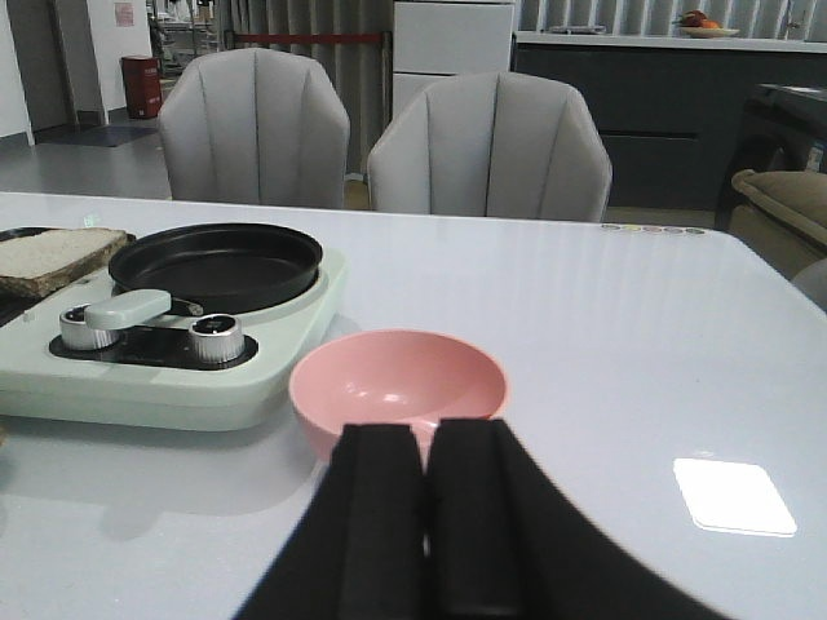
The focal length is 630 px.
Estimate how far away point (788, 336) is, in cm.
59.1
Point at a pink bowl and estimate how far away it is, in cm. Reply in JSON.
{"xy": [383, 375], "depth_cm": 43.7}
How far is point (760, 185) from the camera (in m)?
1.540
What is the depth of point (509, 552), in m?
0.083
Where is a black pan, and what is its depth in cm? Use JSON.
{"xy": [225, 268], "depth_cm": 55.2}
